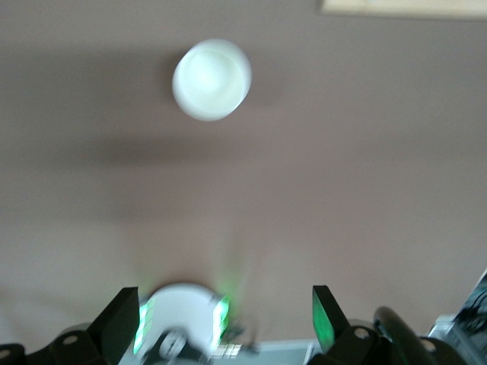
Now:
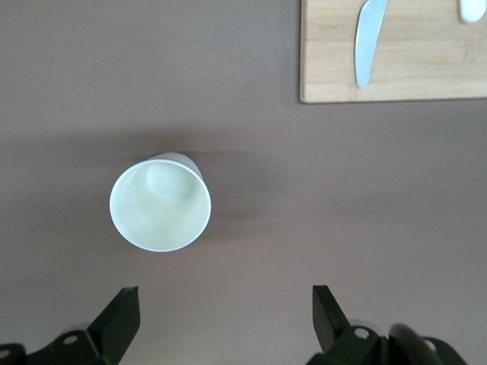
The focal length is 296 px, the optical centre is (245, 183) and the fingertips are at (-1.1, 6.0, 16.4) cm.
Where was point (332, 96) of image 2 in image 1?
[348, 4]
